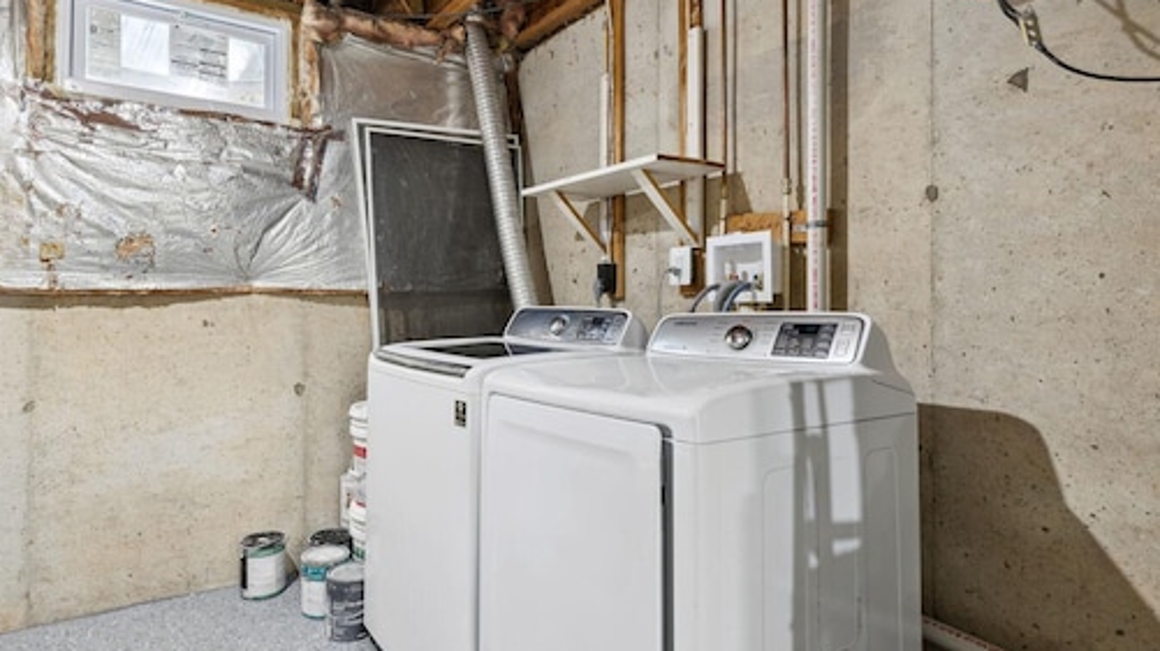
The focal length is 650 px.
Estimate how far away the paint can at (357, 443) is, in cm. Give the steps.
Endpoints: (357, 401), (357, 476)
Physical size: about 28.8 cm
Size in the image = 476 - 401 = 75 px
Distance from the camera = focal length * physical size / size in the image = 650 * 28.8 / 75 = 249.6 cm
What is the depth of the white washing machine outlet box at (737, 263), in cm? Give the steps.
Endpoints: (704, 270), (778, 270)
Physical size: about 21.0 cm
Size in the image = 778 - 704 = 74 px
Distance from the camera = focal length * physical size / size in the image = 650 * 21.0 / 74 = 184.5 cm
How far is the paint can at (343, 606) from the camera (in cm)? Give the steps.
Endpoints: (345, 561), (346, 642)
Physical size: about 26.2 cm
Size in the image = sqrt((346 - 345)^2 + (642 - 561)^2) = 81 px
Distance from the camera = focal length * physical size / size in the image = 650 * 26.2 / 81 = 210.2 cm
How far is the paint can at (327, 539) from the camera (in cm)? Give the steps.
Endpoints: (309, 537), (352, 540)
Physical size: about 16.9 cm
Size in the image = sqrt((352 - 309)^2 + (540 - 537)^2) = 43 px
Distance from the camera = focal length * physical size / size in the image = 650 * 16.9 / 43 = 255.5 cm
